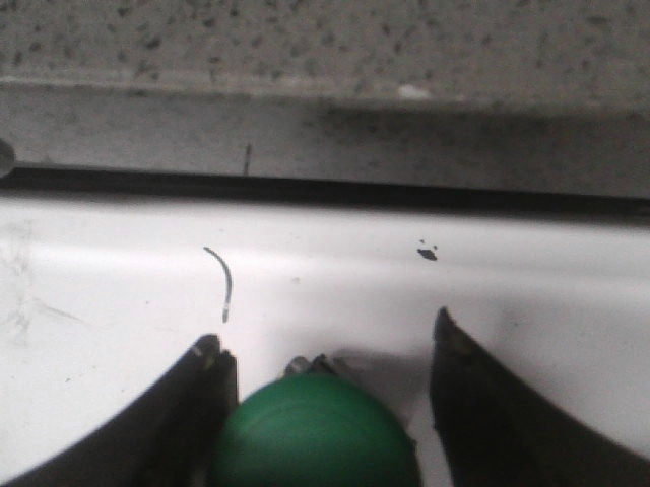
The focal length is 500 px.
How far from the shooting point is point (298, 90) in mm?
88

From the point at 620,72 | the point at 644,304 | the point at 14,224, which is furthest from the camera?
the point at 14,224

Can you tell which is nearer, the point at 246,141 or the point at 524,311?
the point at 246,141

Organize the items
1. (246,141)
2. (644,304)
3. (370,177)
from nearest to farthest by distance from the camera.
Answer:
(246,141), (370,177), (644,304)

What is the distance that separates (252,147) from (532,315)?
4.41 inches

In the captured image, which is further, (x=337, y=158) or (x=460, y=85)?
(x=337, y=158)

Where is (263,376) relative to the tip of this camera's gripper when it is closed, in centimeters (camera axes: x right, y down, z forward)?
(-2.3, 1.7, 5.3)

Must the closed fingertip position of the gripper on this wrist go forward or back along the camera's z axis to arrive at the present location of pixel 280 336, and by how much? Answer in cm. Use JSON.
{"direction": "forward", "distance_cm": 5.6}

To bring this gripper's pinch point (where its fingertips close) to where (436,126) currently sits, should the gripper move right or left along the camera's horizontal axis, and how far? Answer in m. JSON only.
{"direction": "right", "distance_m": 0.019}

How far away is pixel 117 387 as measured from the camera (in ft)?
0.568

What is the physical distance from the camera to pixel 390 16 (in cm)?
9.0

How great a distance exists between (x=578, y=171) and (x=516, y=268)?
6.2 cm

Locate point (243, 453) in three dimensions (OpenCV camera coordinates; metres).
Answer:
(-0.014, 0.039, 0.088)

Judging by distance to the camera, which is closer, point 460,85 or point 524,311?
point 460,85

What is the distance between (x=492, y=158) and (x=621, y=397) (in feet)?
0.334

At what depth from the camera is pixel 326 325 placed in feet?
0.564

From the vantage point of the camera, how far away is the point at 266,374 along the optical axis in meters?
0.170

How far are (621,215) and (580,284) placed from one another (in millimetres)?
29

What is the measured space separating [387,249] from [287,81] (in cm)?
9.9

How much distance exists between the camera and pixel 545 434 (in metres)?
0.071

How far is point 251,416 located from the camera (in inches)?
3.60

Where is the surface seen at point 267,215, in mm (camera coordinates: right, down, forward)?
(-20, -6, 184)

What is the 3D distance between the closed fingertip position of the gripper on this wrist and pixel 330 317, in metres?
0.056

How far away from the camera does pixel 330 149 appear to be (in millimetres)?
112

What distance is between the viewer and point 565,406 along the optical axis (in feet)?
0.526

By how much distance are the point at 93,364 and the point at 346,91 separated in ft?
0.462

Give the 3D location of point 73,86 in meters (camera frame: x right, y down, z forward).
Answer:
(-0.045, -0.026, 0.092)
